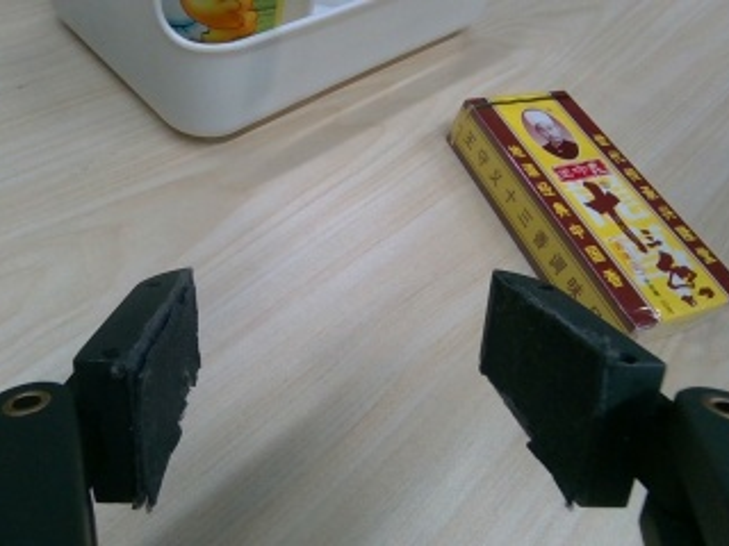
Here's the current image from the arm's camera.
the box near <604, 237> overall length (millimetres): 120
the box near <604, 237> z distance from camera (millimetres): 184
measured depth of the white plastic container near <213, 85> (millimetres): 182
